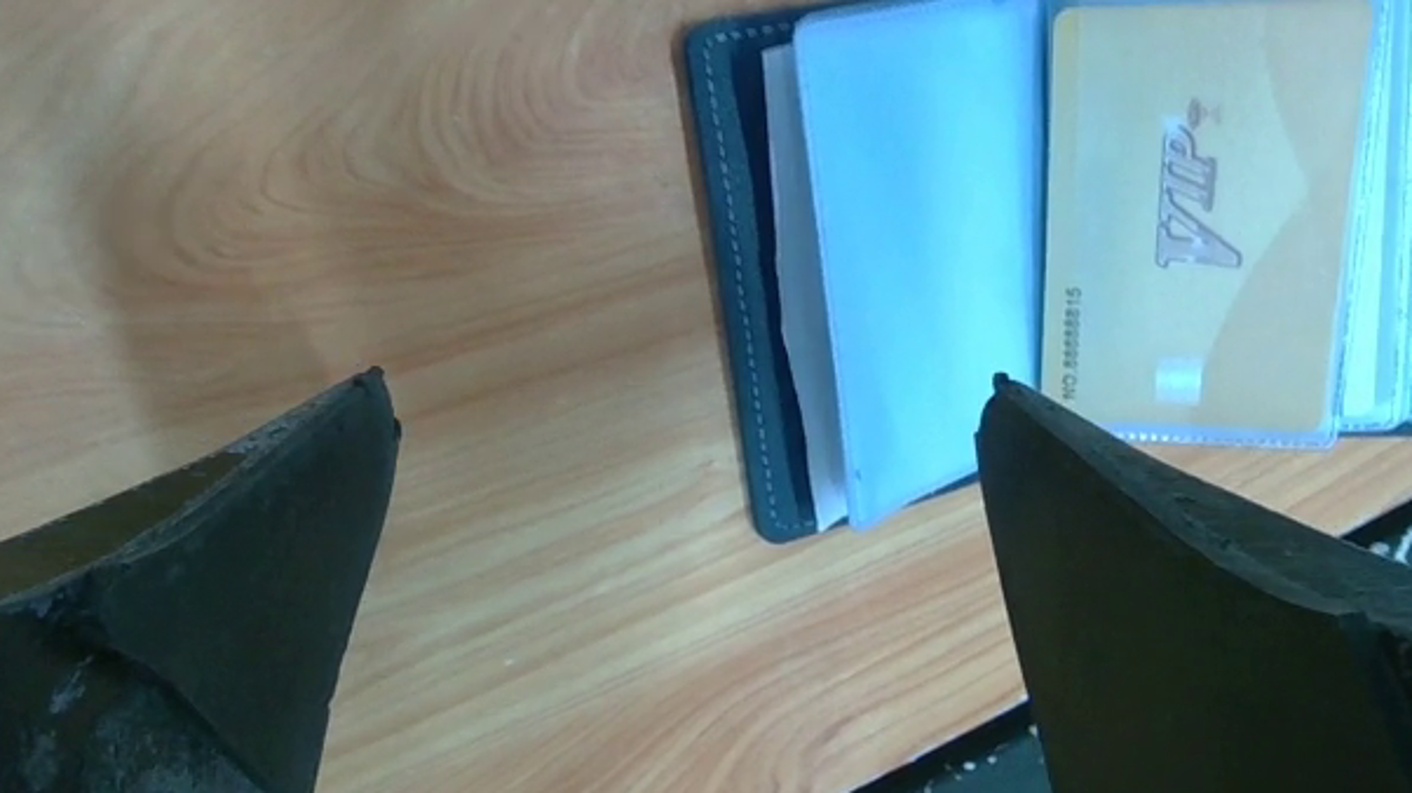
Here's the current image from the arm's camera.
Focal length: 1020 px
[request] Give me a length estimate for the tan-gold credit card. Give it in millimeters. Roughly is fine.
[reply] 87 mm
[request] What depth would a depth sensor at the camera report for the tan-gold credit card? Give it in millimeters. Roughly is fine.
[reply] 190 mm
